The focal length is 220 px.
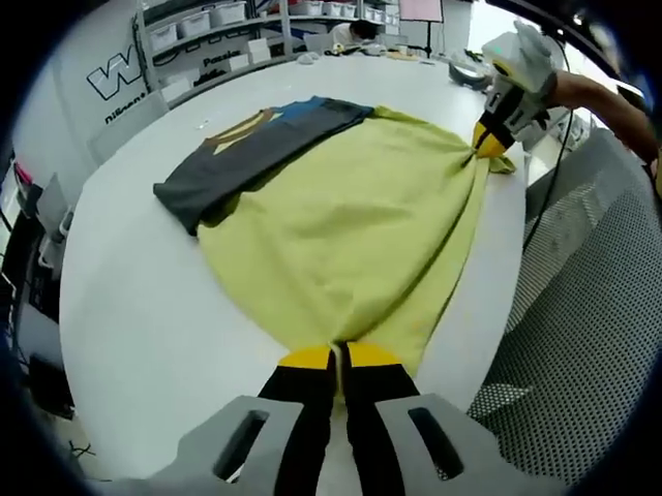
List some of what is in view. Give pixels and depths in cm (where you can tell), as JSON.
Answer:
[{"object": "white table", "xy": [145, 309]}, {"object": "yellow garment", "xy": [353, 222], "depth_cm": 17.2}]

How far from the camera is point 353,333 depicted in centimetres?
11.8

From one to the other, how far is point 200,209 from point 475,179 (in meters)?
0.290

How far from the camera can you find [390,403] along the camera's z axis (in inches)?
2.24

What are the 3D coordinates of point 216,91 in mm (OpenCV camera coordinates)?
(-486, -636, 626)

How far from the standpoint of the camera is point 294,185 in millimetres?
202

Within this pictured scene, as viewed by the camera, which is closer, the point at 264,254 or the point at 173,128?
the point at 264,254

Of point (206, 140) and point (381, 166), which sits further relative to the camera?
point (206, 140)

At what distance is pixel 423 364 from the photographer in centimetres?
11.3

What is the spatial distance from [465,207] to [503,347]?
13.2cm

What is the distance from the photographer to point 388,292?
0.421 ft

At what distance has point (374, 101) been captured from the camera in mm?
351

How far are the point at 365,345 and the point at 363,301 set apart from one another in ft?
0.096

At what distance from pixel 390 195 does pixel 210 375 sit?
204 millimetres

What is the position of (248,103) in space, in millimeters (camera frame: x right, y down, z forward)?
(-206, -340, 409)

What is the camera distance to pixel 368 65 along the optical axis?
0.672 meters

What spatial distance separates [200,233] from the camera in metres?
0.166

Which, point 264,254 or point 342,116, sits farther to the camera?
point 342,116
